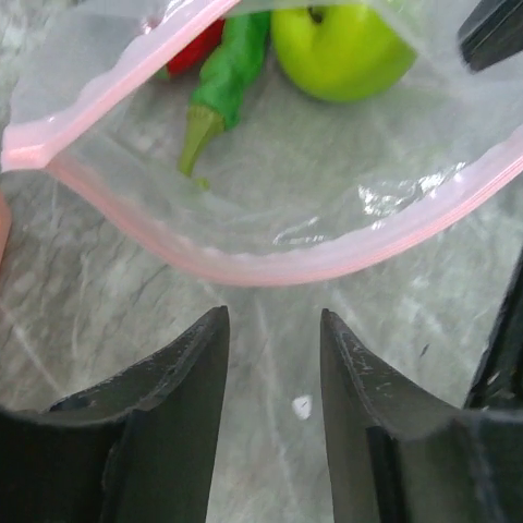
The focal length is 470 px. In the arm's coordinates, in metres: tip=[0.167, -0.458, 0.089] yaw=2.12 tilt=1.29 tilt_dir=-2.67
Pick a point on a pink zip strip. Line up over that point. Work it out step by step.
Pink zip strip: pixel (325, 256)
Where the gripper would land: (237, 361)
Offset right in the image ≈ 0.018 m
Offset up in the image ≈ 0.026 m
Image right, in the arm's axes = (cos(yaw), sin(yaw)) = (cos(2.12), sin(2.12)) = (-0.522, 0.853)
Image up, in the arm's axes = (-sin(yaw), cos(yaw)) = (-0.853, -0.522)
Move = offset right × image right + offset up × image up = 0.018 × (-0.522, 0.853) + 0.026 × (-0.853, -0.522) = (-0.032, 0.002) m
Goal = tip + move = (0.167, -0.458) + (-0.032, 0.002) = (0.135, -0.456) m
Distance to move = √((-0.032)² + 0.002²) = 0.032 m
Already lined up (within 0.02 m)? 0.032 ≥ 0.02, so no
